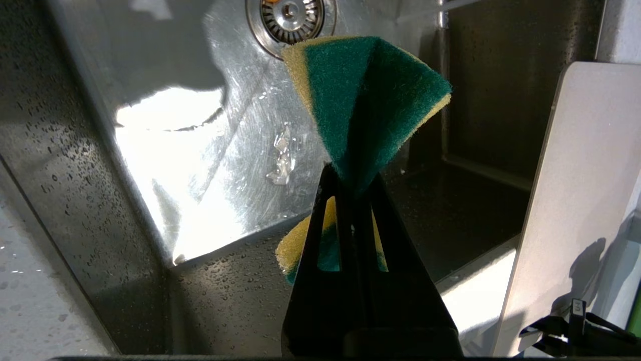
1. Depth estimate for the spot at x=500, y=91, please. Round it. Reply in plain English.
It's about 45 cm away.
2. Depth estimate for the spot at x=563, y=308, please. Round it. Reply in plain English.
It's about 46 cm away.
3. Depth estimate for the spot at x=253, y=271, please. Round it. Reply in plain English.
It's about 39 cm away.
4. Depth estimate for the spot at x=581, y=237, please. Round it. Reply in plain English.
It's about 42 cm away.
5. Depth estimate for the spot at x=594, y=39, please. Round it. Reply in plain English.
It's about 34 cm away.
